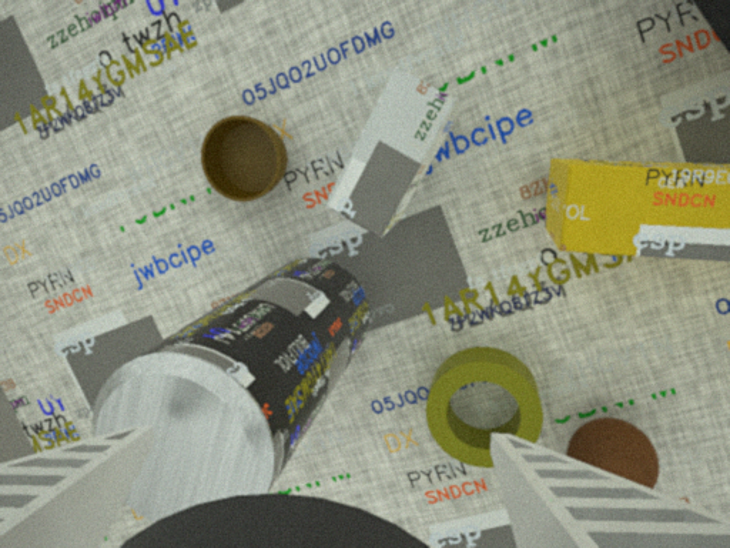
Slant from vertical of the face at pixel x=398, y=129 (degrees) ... 90
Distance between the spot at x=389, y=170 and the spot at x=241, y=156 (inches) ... 3.4
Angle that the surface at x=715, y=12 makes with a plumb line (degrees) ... 0
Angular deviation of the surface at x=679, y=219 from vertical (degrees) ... 90
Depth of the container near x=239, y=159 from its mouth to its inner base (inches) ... 0.5
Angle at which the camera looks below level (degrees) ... 72
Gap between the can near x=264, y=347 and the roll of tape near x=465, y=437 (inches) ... 1.4
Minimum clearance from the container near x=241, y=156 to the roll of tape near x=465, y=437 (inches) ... 4.4
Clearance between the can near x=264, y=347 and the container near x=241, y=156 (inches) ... 1.3
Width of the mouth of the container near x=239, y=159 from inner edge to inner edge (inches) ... 1.3
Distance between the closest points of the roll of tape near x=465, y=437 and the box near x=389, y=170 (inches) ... 2.6
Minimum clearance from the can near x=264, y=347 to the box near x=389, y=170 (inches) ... 1.2
